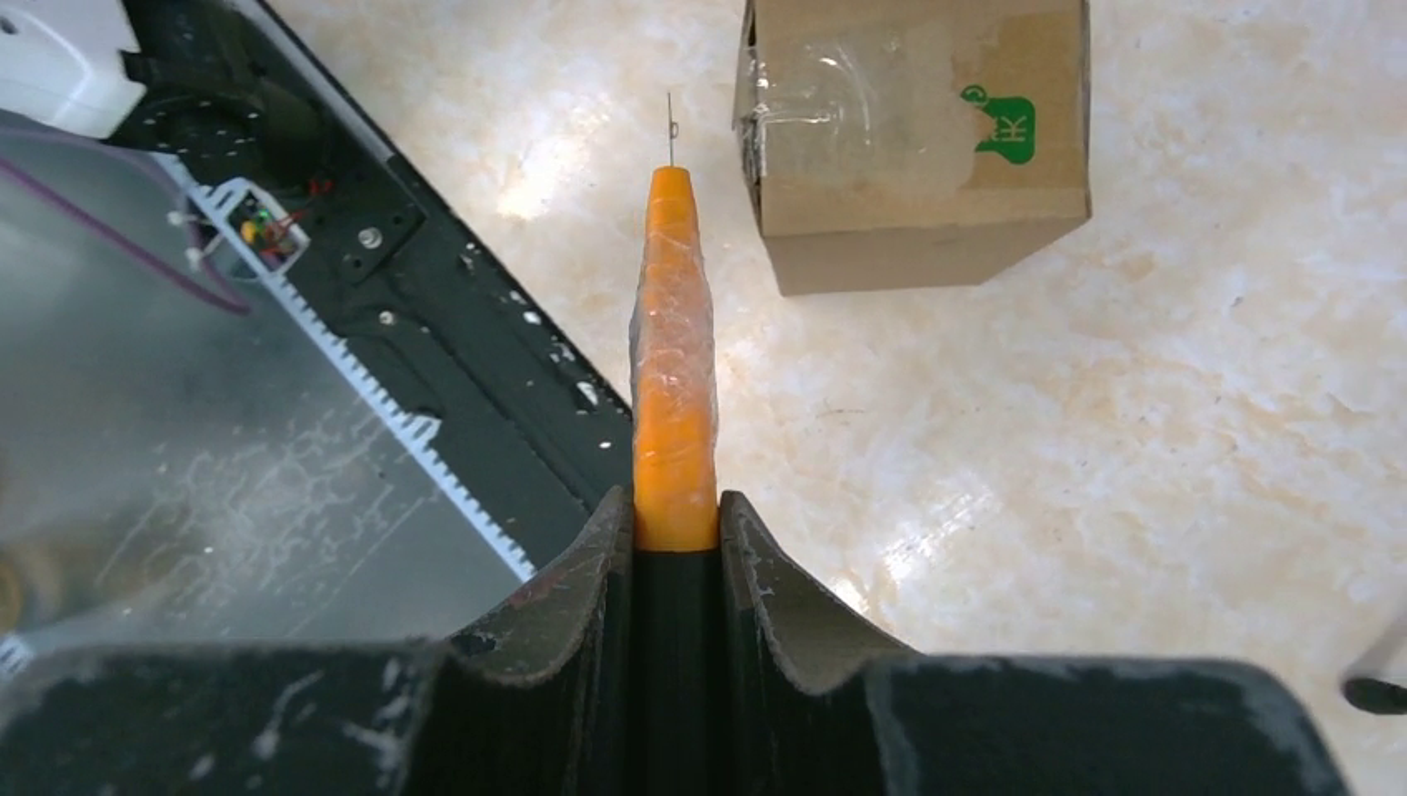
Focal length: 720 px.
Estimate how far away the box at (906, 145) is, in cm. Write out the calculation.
Real size ≈ 12.1 cm
Edge pixels: (742, 148), (1087, 142)
Apparent size = √((1087 - 742)² + (148 - 142)²) = 345 px
Distance from the camera = focal length × real size / apparent size = 720 × 12.1 / 345 = 25.3 cm
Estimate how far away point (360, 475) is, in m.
0.49
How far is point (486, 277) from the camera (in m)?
0.47
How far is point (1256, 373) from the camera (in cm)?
40.5
